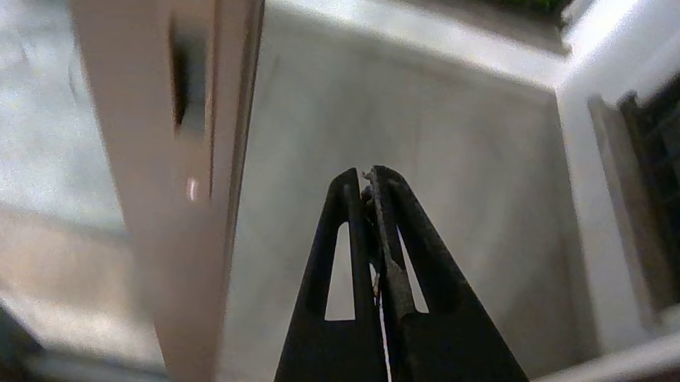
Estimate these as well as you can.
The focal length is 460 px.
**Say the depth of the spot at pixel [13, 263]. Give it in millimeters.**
1180 millimeters

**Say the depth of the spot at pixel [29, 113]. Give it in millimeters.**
1358 millimeters

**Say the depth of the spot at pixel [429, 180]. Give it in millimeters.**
1566 millimeters

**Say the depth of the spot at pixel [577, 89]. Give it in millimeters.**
1645 millimeters

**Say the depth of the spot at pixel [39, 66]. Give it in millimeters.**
1430 millimeters

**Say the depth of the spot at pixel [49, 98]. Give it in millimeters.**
1398 millimeters

